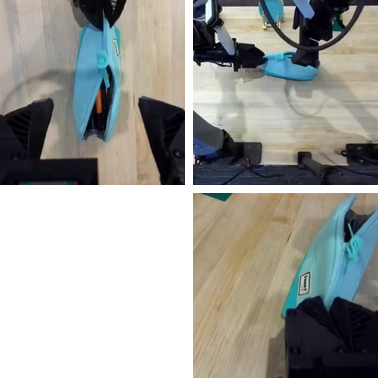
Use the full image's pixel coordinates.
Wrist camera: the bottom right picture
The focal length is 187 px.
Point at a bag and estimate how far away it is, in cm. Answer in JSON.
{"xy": [329, 270], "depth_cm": 21.0}
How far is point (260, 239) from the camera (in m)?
0.33
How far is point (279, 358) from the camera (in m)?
0.23
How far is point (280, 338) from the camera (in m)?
0.25
